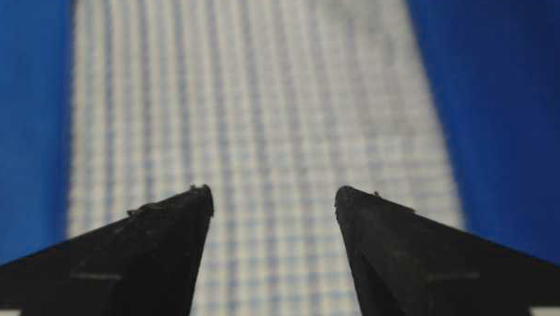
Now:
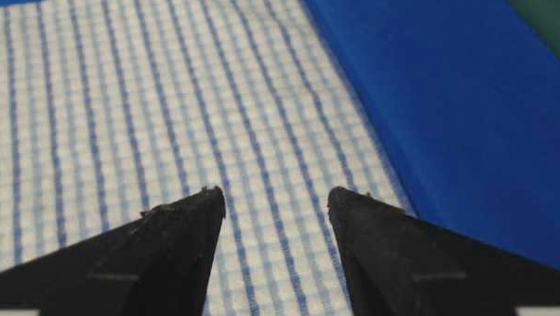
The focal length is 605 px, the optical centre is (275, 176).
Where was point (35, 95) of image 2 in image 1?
[132, 82]
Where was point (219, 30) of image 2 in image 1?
[320, 37]
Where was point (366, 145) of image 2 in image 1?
[448, 204]
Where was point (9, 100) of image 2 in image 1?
[106, 84]
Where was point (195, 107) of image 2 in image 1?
[287, 127]
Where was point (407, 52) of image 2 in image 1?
[507, 101]
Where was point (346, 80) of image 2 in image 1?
[440, 123]
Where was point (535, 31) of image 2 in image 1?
out of view
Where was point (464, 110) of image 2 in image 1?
[550, 181]
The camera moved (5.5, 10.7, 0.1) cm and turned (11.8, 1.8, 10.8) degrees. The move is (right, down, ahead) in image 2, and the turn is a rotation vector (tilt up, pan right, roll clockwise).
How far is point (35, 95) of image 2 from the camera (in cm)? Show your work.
Match in image 1: (132, 82)
Lens distortion: small
Without the rotation = (132, 82) rotated by (-11.8, -1.8, -10.8) degrees = (109, 237)
Disparity in y = 237 - 95 = 142 px
Pixels from centre = 237 - 176 = 61 px
Depth = (focal length · move down - pixels from centre · move ahead) / disparity = (605 · 10.7 - 61 · 0.1) / 142 = (6473.5 - 6.1) / 142 = 6467.4 / 142 = 45.5 cm
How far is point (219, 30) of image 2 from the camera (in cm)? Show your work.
Match in image 1: (320, 37)
Lens distortion: small
Without the rotation = (320, 37) rotated by (-11.8, -1.8, -10.8) degrees = (285, 159)
Disparity in y = 159 - 30 = 129 px
Pixels from centre = 159 - 176 = -17 px
Depth = (focal length · move down - pixels from centre · move ahead) / disparity = (605 · 10.7 - (-17) · 0.1) / 129 = (6473.5 - (-1.7)) / 129 = 6475.2 / 129 = 50.2 cm
